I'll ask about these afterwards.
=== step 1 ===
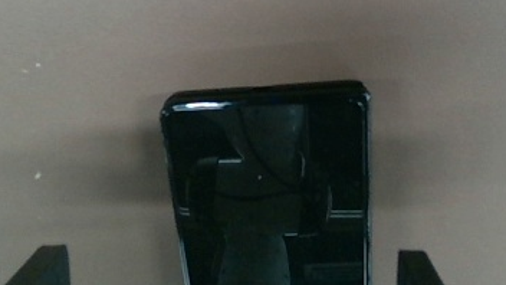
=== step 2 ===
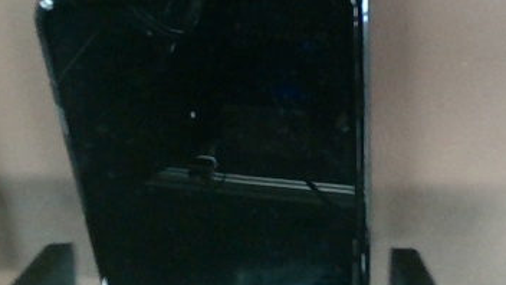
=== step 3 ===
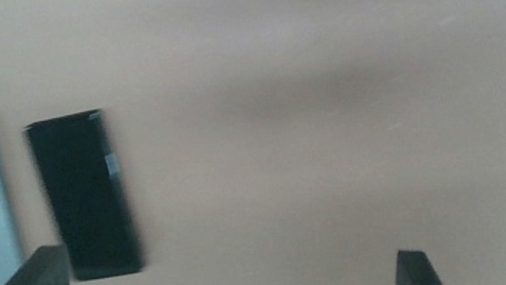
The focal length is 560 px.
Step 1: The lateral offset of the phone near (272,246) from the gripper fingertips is 1.0 cm right.
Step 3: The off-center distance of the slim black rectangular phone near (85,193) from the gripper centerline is 15.9 cm left.
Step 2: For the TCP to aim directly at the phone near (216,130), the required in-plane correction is 0.3 cm left and 4.8 cm up.
